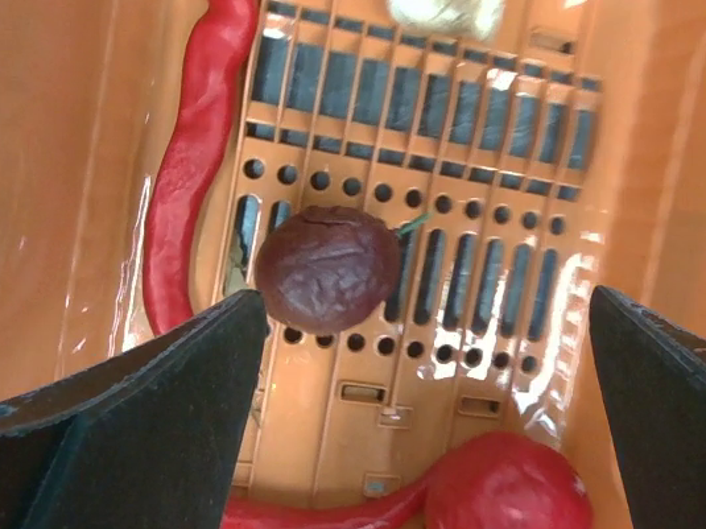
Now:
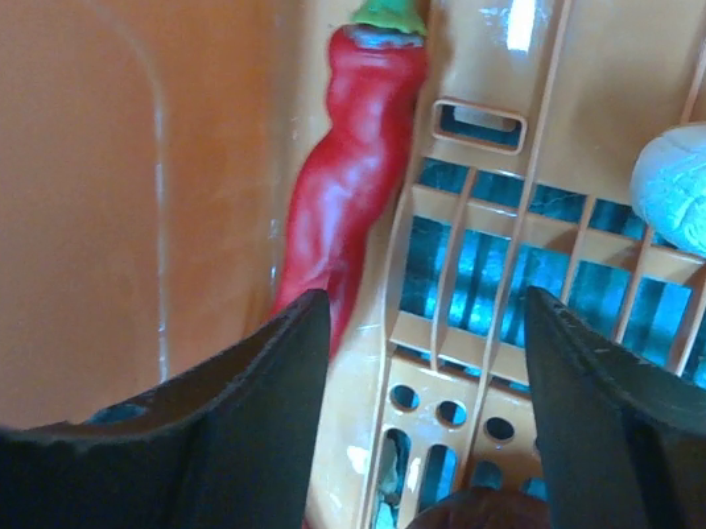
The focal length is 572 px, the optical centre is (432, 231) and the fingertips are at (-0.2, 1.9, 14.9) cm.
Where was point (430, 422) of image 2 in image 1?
[273, 184]
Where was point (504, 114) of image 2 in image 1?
out of view
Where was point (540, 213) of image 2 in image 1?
[341, 27]
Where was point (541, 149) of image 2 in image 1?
out of view
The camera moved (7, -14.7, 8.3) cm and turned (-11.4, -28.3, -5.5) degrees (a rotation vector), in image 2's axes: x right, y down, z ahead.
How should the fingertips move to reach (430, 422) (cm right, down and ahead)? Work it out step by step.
Same point in image 1: (273, 184)
Lens distortion: small
With the camera's turn undone = (273, 184) rotated by (11.4, 28.3, 5.5) degrees = (573, 63)
Disparity in y = 63 − 422 = -359 px
Pixels from centre = 63 − 231 = -168 px
Depth = (focal length × move down − pixels from centre × move ahead) ÷ disparity = (572 × (-14.7) − (-168) × 8.3) ÷ (-359) = (-8408.4 − (-1394.4)) ÷ (-359) = -7014 ÷ (-359) = 19.5 cm
Right of the camera = (x − centre x) × depth ÷ focal length = (430 − 432) × 19.5 ÷ 572 = -0.1 cm
Down from the camera = (y − centre y) × depth ÷ focal length = (422 − 231) × 19.5 ÷ 572 = 6.5 cm
From the fingertips = (right, down, depth) − fingertips = (-0.1, 6.5, 19.5) − (-0.2, 1.9, 14.9) = (0.1, 4.6, 4.6) cm
Between the fingers? no
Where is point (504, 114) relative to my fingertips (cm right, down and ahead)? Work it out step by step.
Same point in image 1: out of view, so can't triangulate
Depth ≈ 15.5 cm
Right of the camera = (x − centre x) × depth ÷ focal length = (504 − 432) × 15.5 ÷ 572 = 2.0 cm
Down from the camera = (y − centre y) × depth ÷ focal length = (114 − 231) × 15.5 ÷ 572 = -3.2 cm
From the fingertips = (right, down, depth) − fingertips = (2.0, -3.2, 15.5) − (-0.2, 1.9, 14.9) = (2.2, -5.1, 0.6) cm
Between the fingers? no
